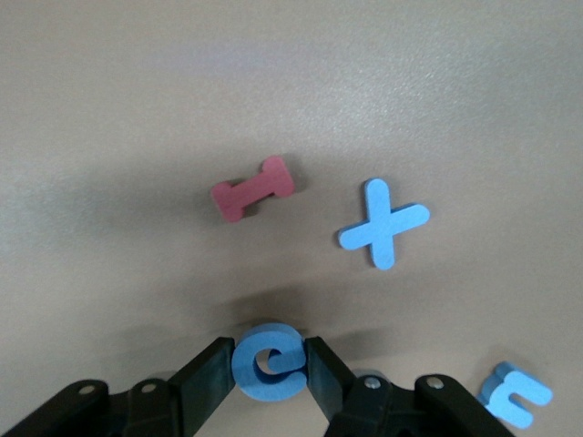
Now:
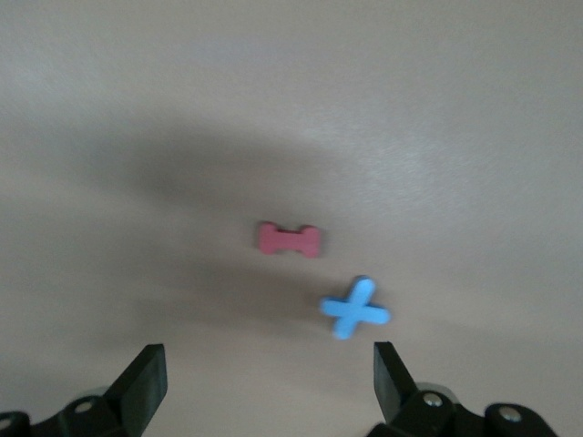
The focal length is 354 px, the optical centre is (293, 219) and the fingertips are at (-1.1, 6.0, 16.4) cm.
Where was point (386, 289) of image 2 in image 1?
[404, 180]
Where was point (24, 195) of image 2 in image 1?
out of view
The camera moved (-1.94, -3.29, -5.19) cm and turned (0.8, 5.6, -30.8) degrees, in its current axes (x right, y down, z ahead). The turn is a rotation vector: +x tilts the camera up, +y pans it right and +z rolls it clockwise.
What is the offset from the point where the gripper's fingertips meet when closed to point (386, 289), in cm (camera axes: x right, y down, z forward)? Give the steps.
Same point in image 1: (404, 180)
Lens distortion: small
Corrected for the turn = (404, 180) rotated by (-0.8, -5.6, 30.8) degrees = (371, 237)
Shift in y = 237 - 289 = -52 px
Pixels from centre = 237 - 219 = 18 px
Depth = (focal length * move down - pixels from centre * move ahead) / shift = (354 * (-3.29) - 18 * (-5.19)) / (-52) = (-1164.66 - (-93.42)) / (-52) = -1071.24 / (-52) = 20.6 cm
Right of the camera = (x - centre x) * depth / focal length = (386 - 293) * 20.6 / 354 = 5.4 cm
Down from the camera = (y - centre y) * depth / focal length = (289 - 219) * 20.6 / 354 = 4.1 cm
Offset = (right, down, depth) - fingertips = (5.4, 4.1, 20.6) - (-1.1, 6.0, 16.4) = (6.5, -1.9, 4.2) cm
Would the fingertips close on that exact spot? no
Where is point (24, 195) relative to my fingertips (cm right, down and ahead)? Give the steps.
Same point in image 1: out of view, so can't triangulate
Depth by eye: about 19.8 cm
Right of the camera: about -15.3 cm
Down from the camera: about -1.4 cm
Offset = (right, down, depth) - fingertips = (-15.3, -1.4, 19.8) - (-1.1, 6.0, 16.4) = (-14.2, -7.4, 3.4) cm
Would the fingertips close on that exact spot? no
